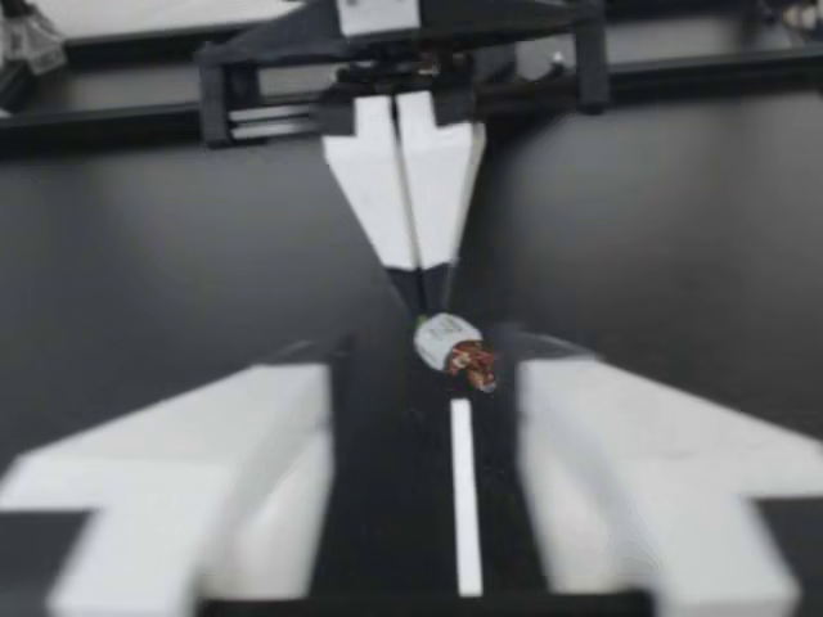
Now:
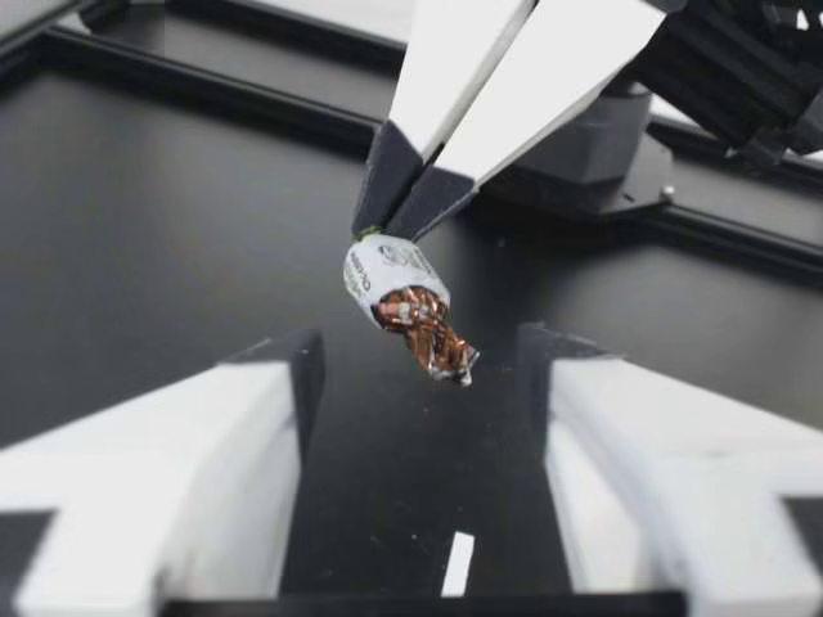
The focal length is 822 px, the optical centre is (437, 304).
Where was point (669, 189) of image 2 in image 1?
[557, 56]
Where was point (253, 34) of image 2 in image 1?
[153, 61]
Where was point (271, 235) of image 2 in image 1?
[228, 225]
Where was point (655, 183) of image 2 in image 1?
[545, 57]
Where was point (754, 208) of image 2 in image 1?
[645, 46]
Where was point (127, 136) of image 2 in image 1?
[77, 190]
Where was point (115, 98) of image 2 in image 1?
[54, 162]
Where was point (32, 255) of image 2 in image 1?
[35, 314]
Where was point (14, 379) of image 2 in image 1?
[59, 413]
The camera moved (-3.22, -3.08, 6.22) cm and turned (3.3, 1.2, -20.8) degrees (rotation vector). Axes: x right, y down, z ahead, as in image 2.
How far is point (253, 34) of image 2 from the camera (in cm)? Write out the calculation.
In image 1: (153, 61)
Lens distortion: small
With the camera's turn undone = (153, 61) rotated by (-3.3, -1.2, 20.8) degrees = (235, 23)
Parallax in x = 235 - 253 = -18 px
Pixels from centre = 235 - 437 = -202 px
Depth = (focal length * move right - pixels from centre * move ahead) / parallax = (822 * (-3.22) - (-202) * 6.22) / (-18) = (-2646.84 - (-1256.44)) / (-18) = -1390.4 / (-18) = 77.2 cm
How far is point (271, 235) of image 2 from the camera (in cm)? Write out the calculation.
In image 1: (228, 225)
Lens distortion: small
With the camera's turn undone = (228, 225) rotated by (-3.3, -1.2, 20.8) degrees = (245, 199)
Parallax in y = 199 - 235 = -36 px
Pixels from centre = 199 - 304 = -105 px
Depth = (focal length * move down - pixels from centre * move ahead) / parallax = (822 * (-3.08) - (-105) * 6.22) / (-36) = (-2531.76 - (-653.1)) / (-36) = -1878.66 / (-36) = 52.2 cm
